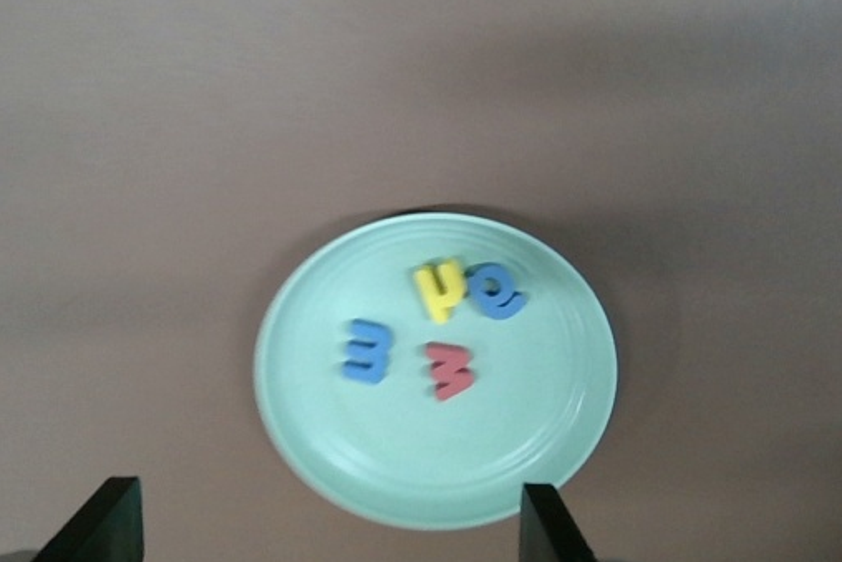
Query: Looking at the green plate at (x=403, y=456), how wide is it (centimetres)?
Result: about 19.9 cm
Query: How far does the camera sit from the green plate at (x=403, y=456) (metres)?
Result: about 0.399 m
